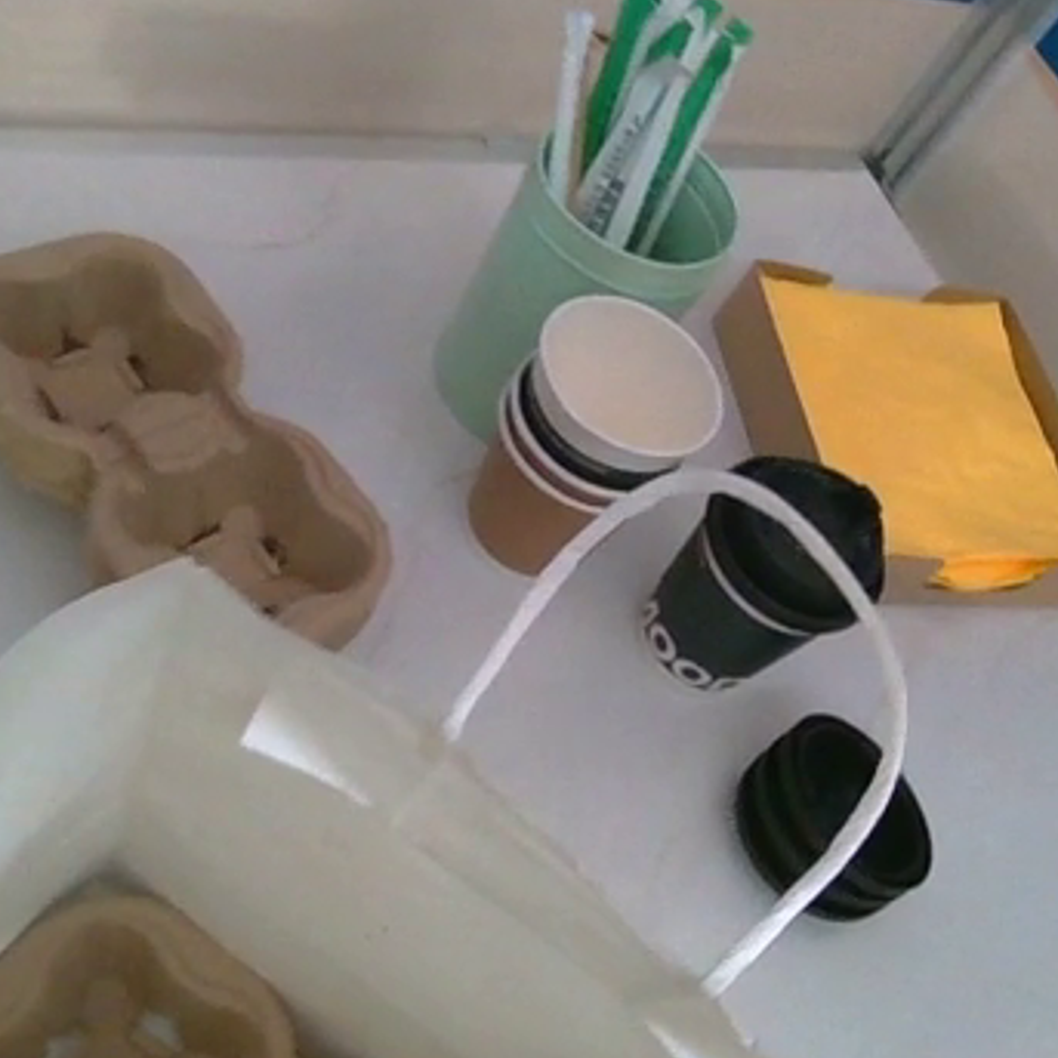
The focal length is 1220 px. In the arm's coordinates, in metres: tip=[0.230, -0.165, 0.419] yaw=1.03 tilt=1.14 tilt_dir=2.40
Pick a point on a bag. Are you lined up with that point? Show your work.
Bag: pixel (161, 738)
Spot straight below the gripper: below the image
Gap right in the image ~ -0.022 m
Gap up in the image ~ 0.120 m
Image right, in the arm's axes = (cos(yaw), sin(yaw)) = (cos(1.03), sin(1.03)) = (0.515, 0.857)
Image up, in the arm's axes = (-sin(yaw), cos(yaw)) = (-0.857, 0.515)
Move = gap right * image right + gap up * image up = -0.022 * (0.515, 0.857) + 0.120 * (-0.857, 0.515) = (-0.114, 0.043) m
Goal = tip + move = (0.230, -0.165) + (-0.114, 0.043) = (0.116, -0.122) m
Distance to move = sqrt((-0.114)**2 + 0.043**2) = 0.122 m
Lined up (within 0.02 m)? 0.122 >= 0.02, so no
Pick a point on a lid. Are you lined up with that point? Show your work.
Lid: pixel (757, 550)
Spot straight below the gripper: below the image
Gap right in the image ~ 0.207 m
Gap up in the image ~ 0.271 m
Image right, in the arm's axes = (cos(yaw), sin(yaw)) = (cos(1.03), sin(1.03)) = (0.515, 0.857)
Image up, in the arm's axes = (-sin(yaw), cos(yaw)) = (-0.857, 0.515)
Move = gap right * image right + gap up * image up = 0.207 * (0.515, 0.857) + 0.271 * (-0.857, 0.515) = (-0.126, 0.317) m
Goal = tip + move = (0.230, -0.165) + (-0.126, 0.317) = (0.104, 0.152) m
Distance to move = sqrt((-0.126)**2 + 0.317**2) = 0.341 m
Lined up (within 0.02 m)? 0.341 >= 0.02, so no
